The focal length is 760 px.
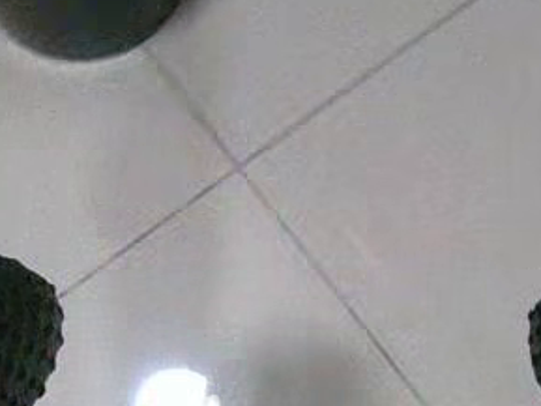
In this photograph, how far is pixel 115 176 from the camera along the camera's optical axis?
0.688 meters

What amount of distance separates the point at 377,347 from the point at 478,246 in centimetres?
12.8

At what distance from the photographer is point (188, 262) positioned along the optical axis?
2.189 ft

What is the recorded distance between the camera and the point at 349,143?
2.300 feet

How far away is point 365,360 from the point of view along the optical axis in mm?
647

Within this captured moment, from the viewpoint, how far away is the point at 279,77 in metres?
0.718

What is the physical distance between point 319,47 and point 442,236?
212mm

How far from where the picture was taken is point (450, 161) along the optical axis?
27.51 inches

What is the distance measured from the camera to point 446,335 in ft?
2.144

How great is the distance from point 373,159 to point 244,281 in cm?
16.1

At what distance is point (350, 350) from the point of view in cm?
64.9

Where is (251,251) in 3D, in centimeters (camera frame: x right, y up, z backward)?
(-1.8, -4.4, -67.6)

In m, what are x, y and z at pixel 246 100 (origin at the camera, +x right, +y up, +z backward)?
(-0.024, 0.095, -0.711)

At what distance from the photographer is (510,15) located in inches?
29.62

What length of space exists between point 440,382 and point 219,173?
26.5 cm

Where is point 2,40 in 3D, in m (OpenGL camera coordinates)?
(-0.254, 0.154, -0.719)

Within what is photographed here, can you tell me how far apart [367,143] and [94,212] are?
25.5cm

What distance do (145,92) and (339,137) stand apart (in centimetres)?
18.5
